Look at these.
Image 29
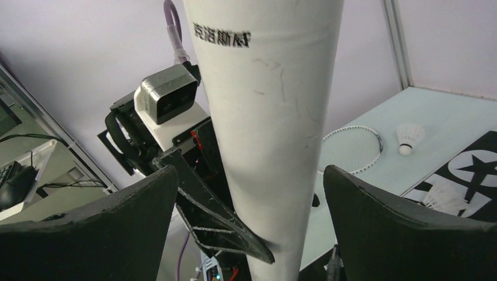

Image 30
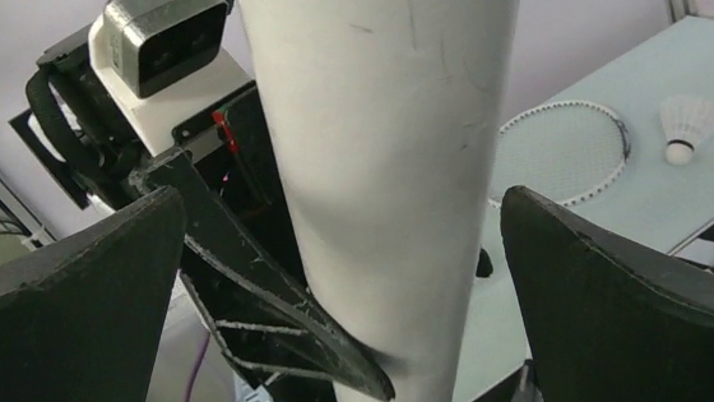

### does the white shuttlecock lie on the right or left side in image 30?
Right

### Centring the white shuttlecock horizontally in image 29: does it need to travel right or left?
Left

